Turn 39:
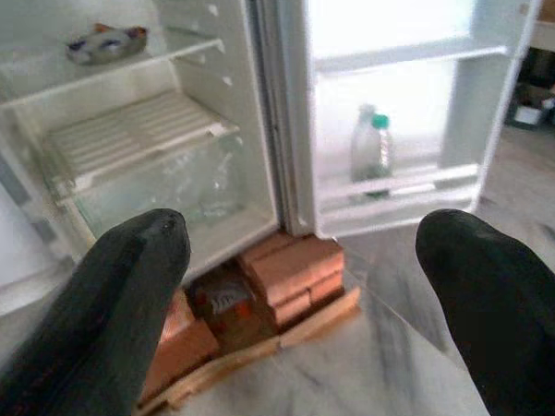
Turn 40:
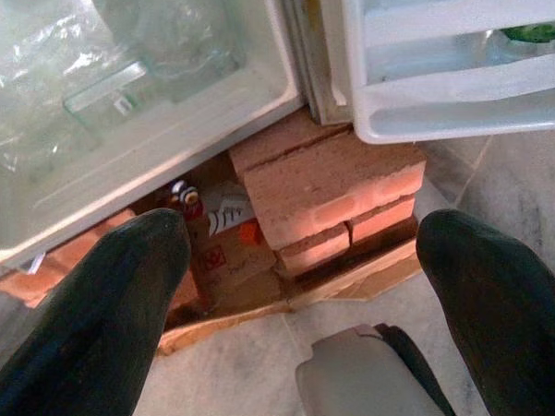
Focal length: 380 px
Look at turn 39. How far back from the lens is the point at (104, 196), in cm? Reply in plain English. That's 71.4 cm.
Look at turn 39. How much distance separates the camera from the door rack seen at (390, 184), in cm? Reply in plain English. 71.3 cm, roughly.
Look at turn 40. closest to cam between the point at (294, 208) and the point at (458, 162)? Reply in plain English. The point at (294, 208), it seems.
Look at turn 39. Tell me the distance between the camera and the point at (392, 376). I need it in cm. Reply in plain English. I'd estimate 80.2 cm.
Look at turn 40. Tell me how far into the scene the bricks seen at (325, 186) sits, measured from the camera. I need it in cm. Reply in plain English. Roughly 41.2 cm.
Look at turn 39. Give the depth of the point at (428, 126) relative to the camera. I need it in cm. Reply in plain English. 73.2 cm from the camera.
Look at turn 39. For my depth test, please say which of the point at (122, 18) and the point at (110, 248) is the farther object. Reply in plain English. The point at (122, 18), by depth.
